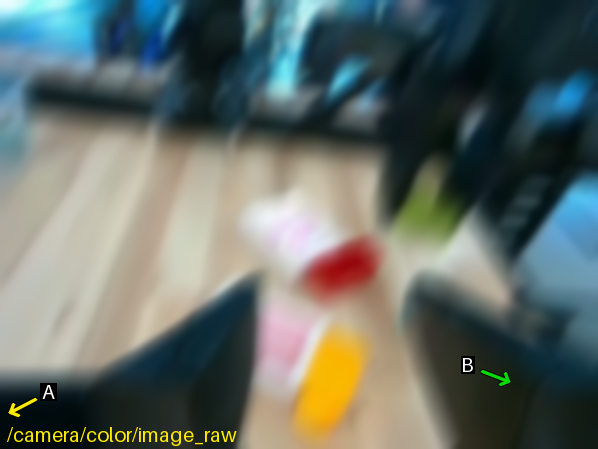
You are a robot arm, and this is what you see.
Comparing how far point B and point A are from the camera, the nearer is point A.
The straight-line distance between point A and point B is 6.6 cm.
